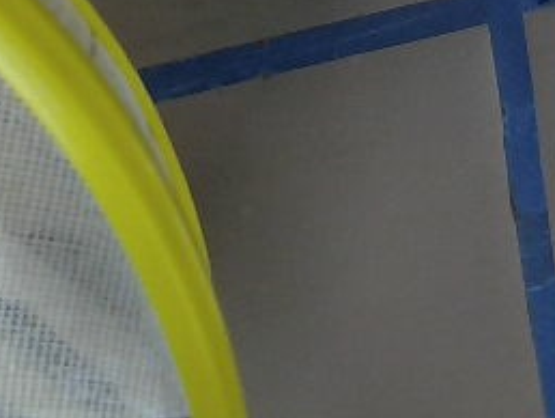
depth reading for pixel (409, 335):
30.0 centimeters.
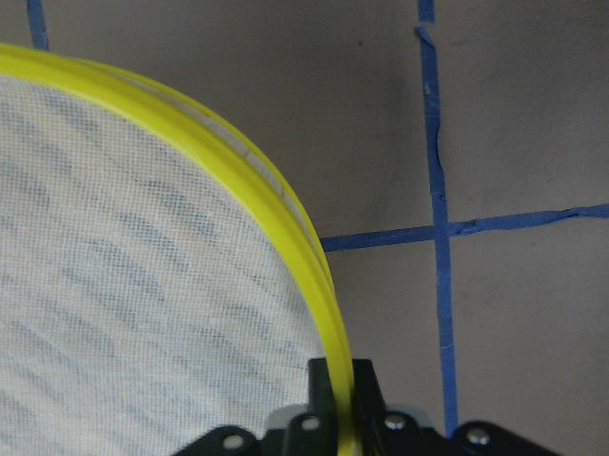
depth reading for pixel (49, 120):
13.2 centimeters.
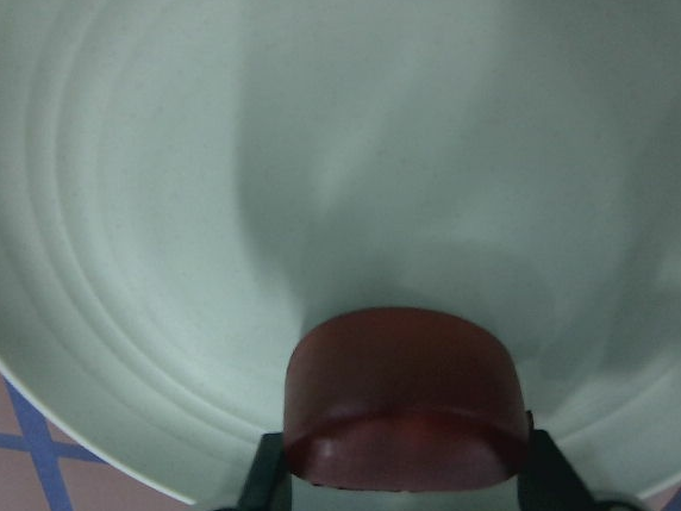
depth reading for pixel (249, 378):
16.8 centimeters.
